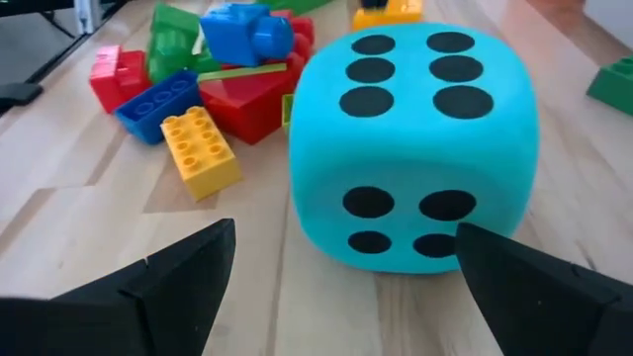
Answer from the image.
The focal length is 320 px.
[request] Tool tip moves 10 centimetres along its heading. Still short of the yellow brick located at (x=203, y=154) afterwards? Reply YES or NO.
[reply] NO
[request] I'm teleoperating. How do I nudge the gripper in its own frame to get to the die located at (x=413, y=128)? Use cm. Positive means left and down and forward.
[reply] (-2, -4, -1)
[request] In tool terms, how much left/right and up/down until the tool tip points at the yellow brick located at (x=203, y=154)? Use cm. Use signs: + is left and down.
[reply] (8, 0)
